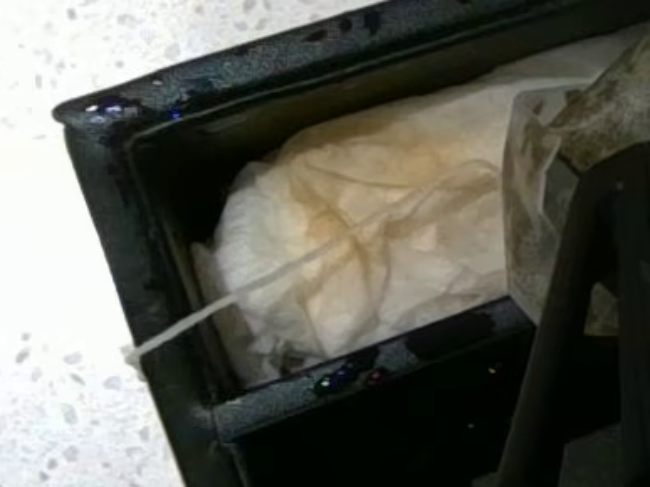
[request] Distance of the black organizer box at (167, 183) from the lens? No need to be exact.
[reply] About 5 inches
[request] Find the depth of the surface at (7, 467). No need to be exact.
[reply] About 8 inches
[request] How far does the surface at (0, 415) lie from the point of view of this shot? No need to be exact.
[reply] About 9 inches
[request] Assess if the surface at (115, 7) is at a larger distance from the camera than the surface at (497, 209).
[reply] Yes
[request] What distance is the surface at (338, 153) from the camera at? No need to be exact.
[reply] About 5 inches
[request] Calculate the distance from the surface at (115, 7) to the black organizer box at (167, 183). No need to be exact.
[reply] About 4 inches
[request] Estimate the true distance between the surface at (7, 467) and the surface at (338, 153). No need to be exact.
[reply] About 5 inches
